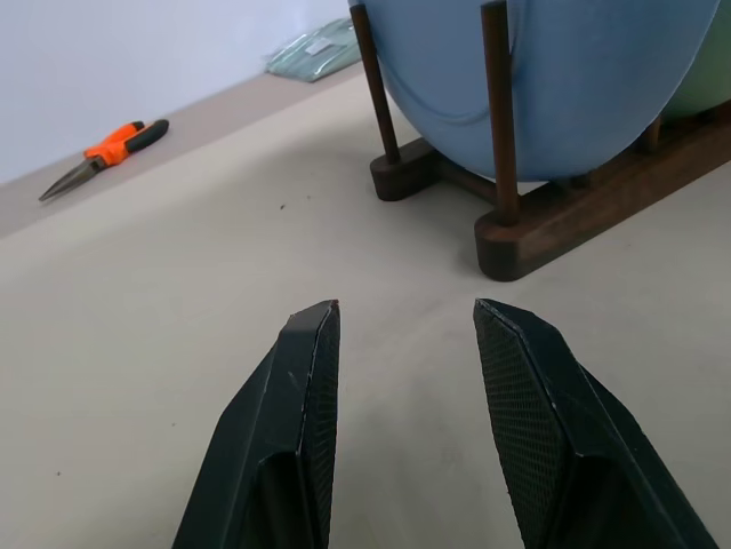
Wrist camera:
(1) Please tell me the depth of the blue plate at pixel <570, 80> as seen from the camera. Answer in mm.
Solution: 133 millimeters.
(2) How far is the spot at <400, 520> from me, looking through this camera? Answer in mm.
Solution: 113 millimeters.
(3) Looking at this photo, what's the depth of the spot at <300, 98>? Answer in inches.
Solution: 18.1 inches.
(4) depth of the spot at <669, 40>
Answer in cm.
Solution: 11.8 centimeters.
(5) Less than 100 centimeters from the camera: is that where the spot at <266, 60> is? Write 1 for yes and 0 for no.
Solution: 1
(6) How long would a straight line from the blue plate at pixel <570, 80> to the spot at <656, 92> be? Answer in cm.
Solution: 2.5 centimeters.
